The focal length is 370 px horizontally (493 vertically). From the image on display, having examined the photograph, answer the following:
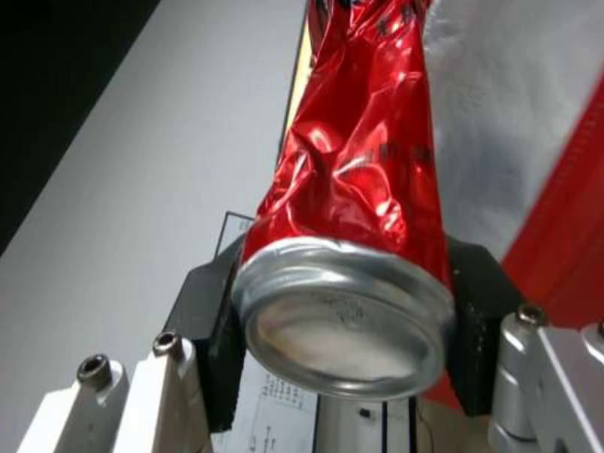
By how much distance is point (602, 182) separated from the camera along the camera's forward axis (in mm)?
115

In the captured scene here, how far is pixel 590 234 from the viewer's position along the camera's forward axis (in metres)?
0.120

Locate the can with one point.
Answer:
(360, 163)

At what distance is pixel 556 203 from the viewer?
130 millimetres

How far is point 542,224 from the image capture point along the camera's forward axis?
0.137 metres

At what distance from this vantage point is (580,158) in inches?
4.78

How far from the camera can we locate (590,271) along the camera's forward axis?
0.124 meters
